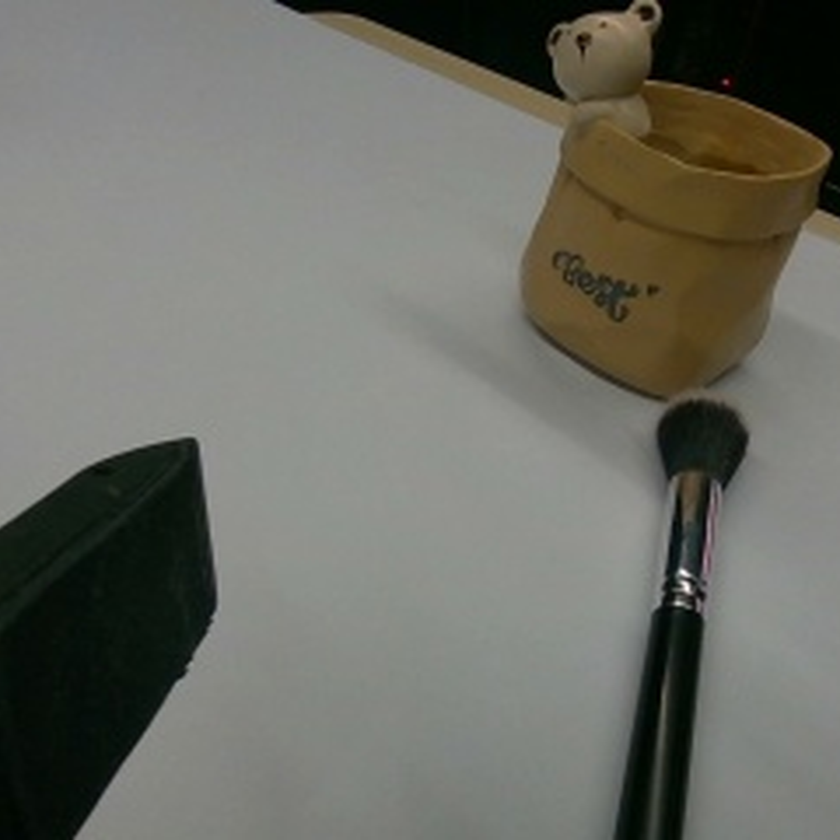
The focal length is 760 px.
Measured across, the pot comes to 2.9 inches.
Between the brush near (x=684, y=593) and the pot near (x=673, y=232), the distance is 3.9 inches.
